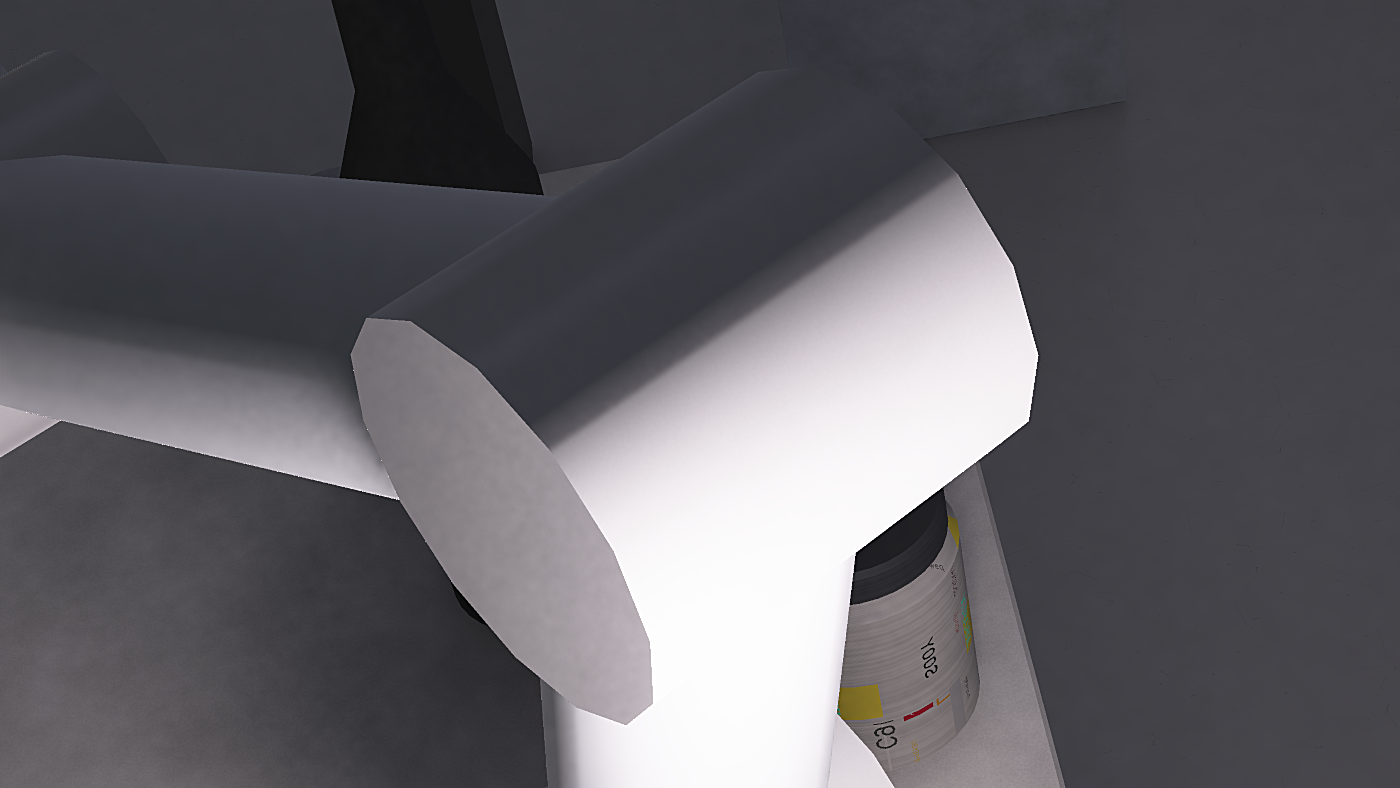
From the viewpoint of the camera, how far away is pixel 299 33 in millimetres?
3194

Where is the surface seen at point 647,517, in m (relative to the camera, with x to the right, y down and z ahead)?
(-0.009, 0.022, 0.425)

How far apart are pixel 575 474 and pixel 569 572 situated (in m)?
0.03

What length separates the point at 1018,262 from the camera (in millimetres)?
2577

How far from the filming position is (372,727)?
36.85 inches

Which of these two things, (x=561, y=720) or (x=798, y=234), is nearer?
(x=798, y=234)

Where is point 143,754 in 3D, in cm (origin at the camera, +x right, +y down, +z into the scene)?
(-21.7, 14.1, 94.6)

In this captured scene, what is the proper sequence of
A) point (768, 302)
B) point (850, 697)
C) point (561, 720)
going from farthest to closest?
1. point (850, 697)
2. point (561, 720)
3. point (768, 302)

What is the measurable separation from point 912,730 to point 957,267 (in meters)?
0.43

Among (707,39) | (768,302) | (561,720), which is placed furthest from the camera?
(707,39)

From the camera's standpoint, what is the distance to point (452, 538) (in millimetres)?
488

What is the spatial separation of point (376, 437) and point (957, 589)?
38.9cm

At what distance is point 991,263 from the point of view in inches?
18.15

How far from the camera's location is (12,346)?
610mm

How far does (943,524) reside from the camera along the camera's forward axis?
2.722 ft

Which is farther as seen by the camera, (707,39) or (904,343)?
(707,39)

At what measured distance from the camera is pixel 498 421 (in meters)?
0.43

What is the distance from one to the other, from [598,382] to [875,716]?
0.44 meters

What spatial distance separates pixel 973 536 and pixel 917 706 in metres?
0.12

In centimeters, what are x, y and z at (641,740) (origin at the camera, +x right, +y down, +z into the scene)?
(-1.3, 7.5, 52.6)

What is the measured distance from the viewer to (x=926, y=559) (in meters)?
0.82

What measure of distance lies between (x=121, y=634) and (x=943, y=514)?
1.211 feet
